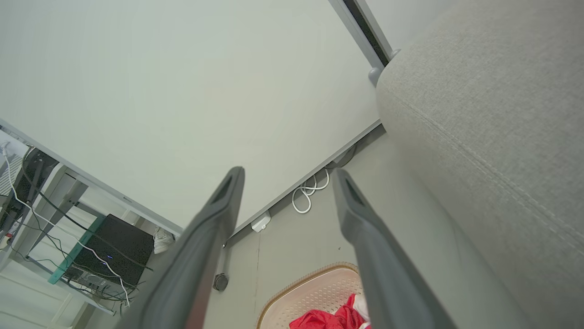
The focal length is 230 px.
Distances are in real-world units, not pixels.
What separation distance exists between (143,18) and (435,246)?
0.899 meters

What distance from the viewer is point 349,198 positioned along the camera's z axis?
8.4 cm

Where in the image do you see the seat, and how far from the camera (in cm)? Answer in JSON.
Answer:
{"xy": [492, 114], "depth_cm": 20.4}

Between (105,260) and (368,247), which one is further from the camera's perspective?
(105,260)

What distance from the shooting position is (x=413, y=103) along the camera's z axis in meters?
0.312

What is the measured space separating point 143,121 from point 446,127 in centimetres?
78.8

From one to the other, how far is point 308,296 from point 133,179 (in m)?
0.727

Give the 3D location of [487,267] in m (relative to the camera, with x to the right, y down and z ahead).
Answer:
(0.375, 0.196, 0.401)

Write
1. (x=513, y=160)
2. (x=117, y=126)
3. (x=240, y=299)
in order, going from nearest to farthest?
(x=513, y=160), (x=117, y=126), (x=240, y=299)

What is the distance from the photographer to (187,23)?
572mm

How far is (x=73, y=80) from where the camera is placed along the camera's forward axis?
24.12 inches

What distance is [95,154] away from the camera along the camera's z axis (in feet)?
2.425

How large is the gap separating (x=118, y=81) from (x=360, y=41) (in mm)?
712

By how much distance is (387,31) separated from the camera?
0.630 meters

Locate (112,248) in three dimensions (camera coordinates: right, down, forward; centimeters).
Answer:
(-135.7, 65.0, 165.5)

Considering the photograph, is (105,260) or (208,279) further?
(105,260)

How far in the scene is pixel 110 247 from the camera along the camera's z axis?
5.401 feet

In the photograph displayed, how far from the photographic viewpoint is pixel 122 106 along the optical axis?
667 mm

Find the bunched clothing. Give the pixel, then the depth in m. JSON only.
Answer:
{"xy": [328, 317], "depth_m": 0.429}
